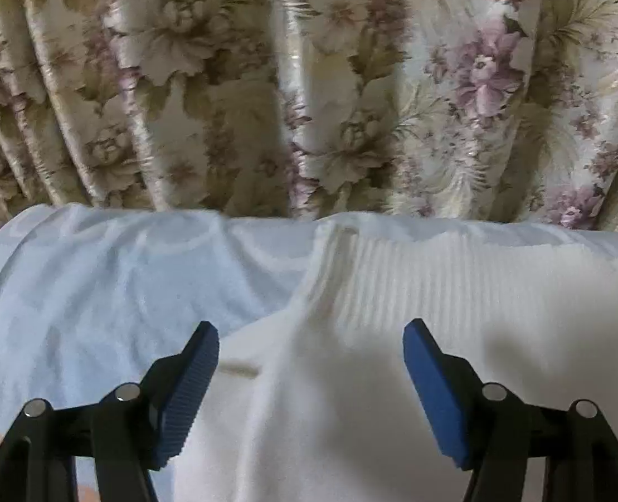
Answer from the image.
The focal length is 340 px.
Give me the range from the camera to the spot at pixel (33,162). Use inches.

17.7 inches

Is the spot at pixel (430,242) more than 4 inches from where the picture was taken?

yes

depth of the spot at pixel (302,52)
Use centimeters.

34.8 centimeters

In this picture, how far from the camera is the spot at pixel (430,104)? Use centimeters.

40.8 centimeters

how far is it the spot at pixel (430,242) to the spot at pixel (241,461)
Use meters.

0.196 meters

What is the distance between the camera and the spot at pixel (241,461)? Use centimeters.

14.2 centimeters

